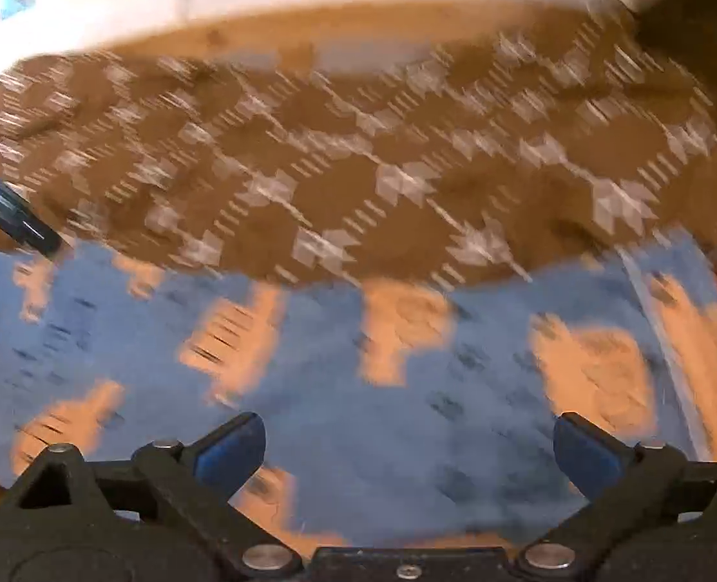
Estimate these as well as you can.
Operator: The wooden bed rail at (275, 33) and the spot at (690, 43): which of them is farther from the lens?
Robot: The wooden bed rail at (275, 33) is farther.
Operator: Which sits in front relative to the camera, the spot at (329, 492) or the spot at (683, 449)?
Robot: The spot at (683, 449) is nearer.
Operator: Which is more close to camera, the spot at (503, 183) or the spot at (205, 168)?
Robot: The spot at (503, 183) is closest.
